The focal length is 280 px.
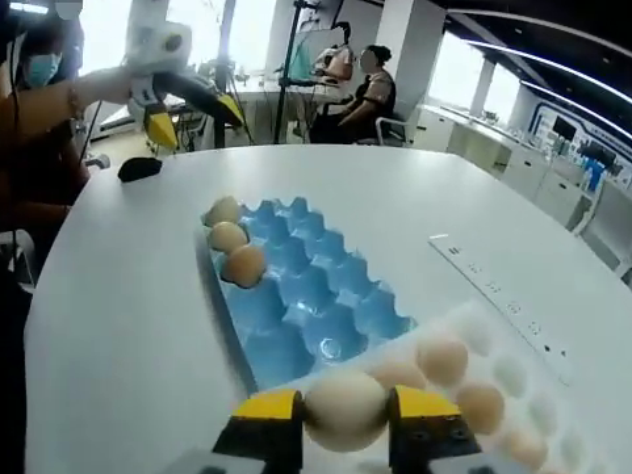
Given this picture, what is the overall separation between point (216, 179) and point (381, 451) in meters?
0.478

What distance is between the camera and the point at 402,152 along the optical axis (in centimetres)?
78.8

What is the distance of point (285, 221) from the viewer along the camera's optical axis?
31.8 centimetres

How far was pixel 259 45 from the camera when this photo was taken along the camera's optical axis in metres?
3.408

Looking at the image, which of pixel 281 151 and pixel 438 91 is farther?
pixel 438 91

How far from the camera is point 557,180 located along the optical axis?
161.5 centimetres

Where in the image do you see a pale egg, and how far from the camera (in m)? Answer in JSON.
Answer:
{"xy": [344, 407], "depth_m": 0.088}

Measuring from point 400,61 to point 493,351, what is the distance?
426.6cm

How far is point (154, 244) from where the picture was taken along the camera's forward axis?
0.310 metres

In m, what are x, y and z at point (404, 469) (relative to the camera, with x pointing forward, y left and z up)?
(0.051, -0.021, -0.061)

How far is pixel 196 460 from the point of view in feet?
0.158

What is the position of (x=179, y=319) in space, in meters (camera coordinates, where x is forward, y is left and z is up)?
(0.229, 0.131, -0.074)

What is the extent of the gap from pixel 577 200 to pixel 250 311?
8.205 feet

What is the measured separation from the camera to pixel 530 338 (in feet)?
0.801

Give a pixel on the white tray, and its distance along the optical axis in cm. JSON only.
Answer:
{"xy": [517, 364], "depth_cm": 18.1}

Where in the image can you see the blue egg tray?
(304, 305)

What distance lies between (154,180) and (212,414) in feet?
1.464

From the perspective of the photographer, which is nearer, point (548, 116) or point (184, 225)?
point (184, 225)

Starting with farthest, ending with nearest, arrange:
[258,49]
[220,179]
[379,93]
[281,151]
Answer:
[258,49], [379,93], [281,151], [220,179]

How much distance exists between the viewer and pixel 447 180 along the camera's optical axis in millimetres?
652
